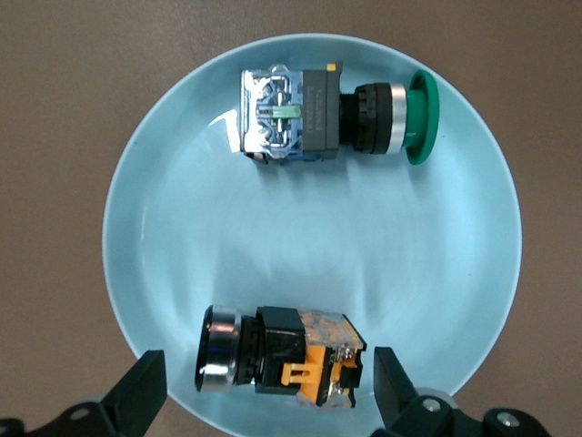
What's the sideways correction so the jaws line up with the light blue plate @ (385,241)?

right: 5.5 cm

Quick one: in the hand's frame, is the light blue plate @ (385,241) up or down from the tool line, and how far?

up: 5.2 cm

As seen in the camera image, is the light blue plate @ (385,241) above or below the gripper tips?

above

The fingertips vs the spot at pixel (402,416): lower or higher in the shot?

higher

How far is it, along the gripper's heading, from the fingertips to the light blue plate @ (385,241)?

approximately 1.2 cm

